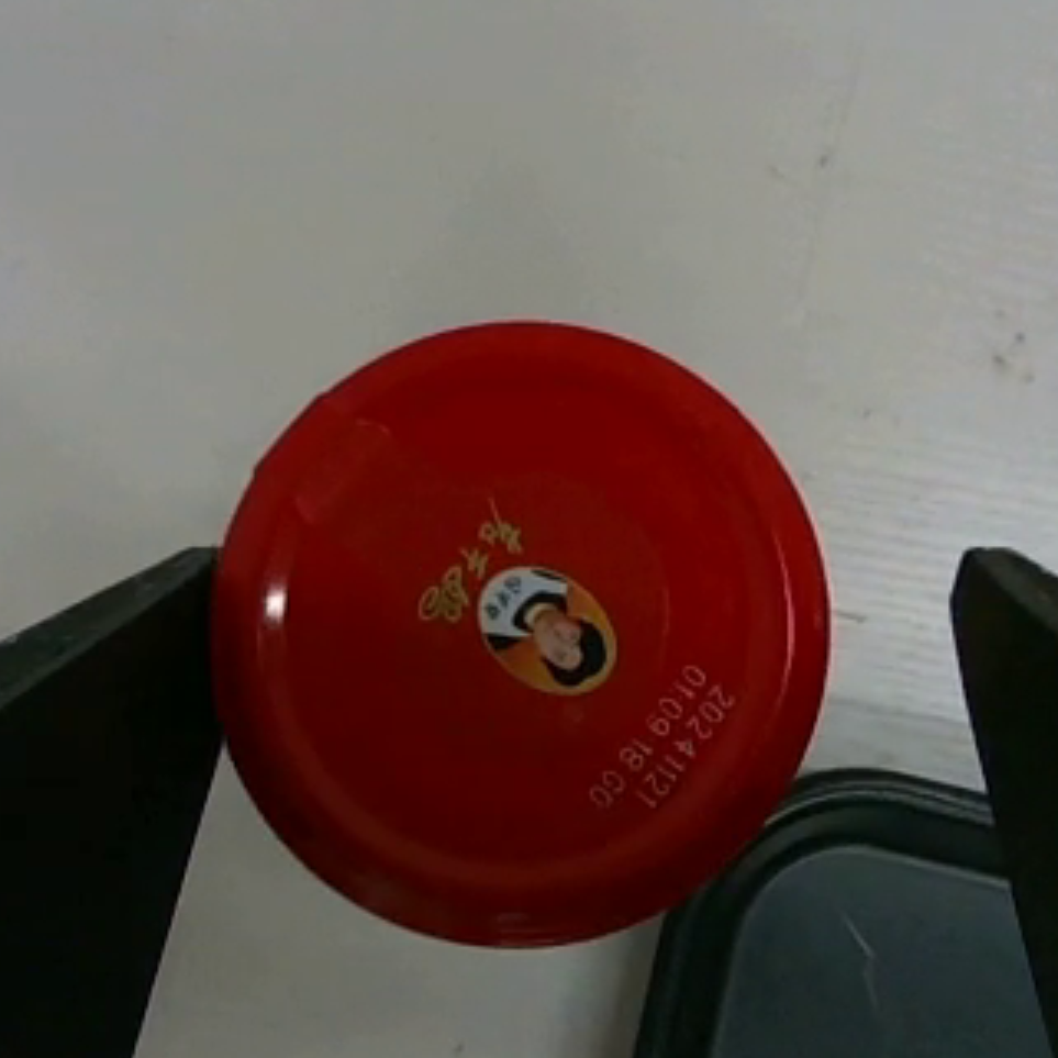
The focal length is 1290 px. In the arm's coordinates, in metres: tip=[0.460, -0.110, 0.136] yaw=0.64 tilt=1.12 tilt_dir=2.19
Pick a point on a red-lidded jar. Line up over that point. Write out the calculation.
Red-lidded jar: at (522, 683)
Where the gripper would land: (594, 579)
Error right in the image ≈ -0.007 m
Error up in the image ≈ -0.013 m
Image right, in the arm's axes = (cos(yaw), sin(yaw)) = (cos(0.64), sin(0.64)) = (0.802, 0.597)
Image up, in the arm's axes = (-sin(yaw), cos(yaw)) = (-0.597, 0.802)
Move = error right × image right + error up × image up = -0.007 × (0.802, 0.597) + (-0.013) × (-0.597, 0.802) = (0.002, -0.015) m
Target = tip + move = (0.460, -0.110) + (0.002, -0.015) = (0.462, -0.125) m
Length of the move = √(0.002² + (-0.015)²) = 0.015 m
Lined up already (within 0.02 m)? 0.015 < 0.02, so yes
